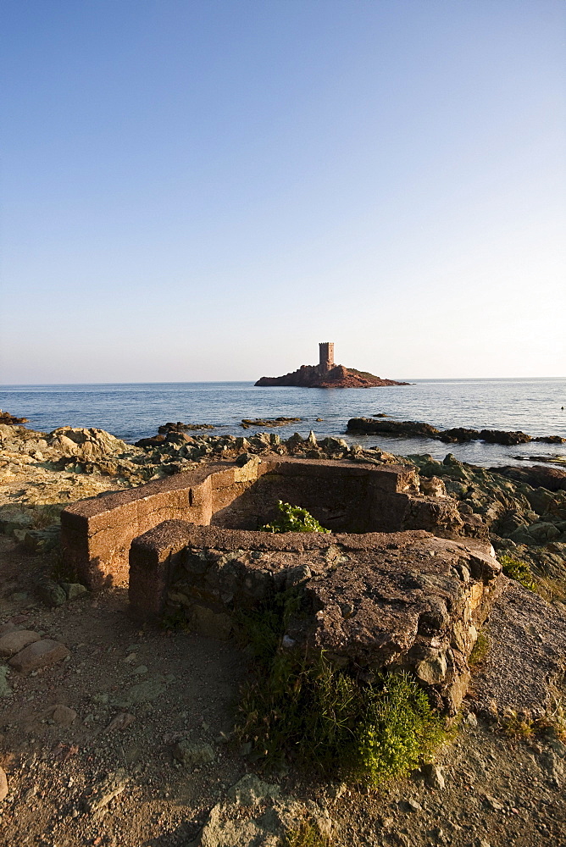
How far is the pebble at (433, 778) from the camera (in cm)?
318.6
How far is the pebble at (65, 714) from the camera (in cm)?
360.4
